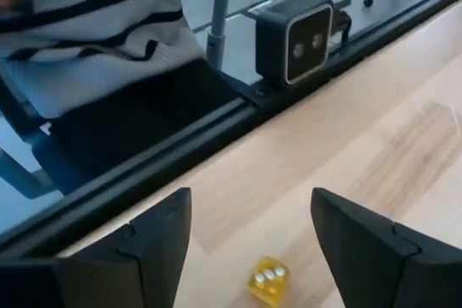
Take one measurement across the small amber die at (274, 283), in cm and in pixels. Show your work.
Real size ~ 1.4 cm
Endpoints: (253, 273), (286, 289)
Apparent size = sqrt((286 - 253)**2 + (289 - 273)**2) = 37 px
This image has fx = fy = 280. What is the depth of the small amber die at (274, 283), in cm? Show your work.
Depth = focal length * real size / apparent size = 280 * 1.4 / 37 = 10.6 cm
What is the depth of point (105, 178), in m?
0.16
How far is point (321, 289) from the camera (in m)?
0.11
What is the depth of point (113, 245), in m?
0.06
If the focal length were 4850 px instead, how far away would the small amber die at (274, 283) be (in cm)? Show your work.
Depth = focal length * real size / apparent size = 4850 * 1.4 / 37 = 183.5 cm
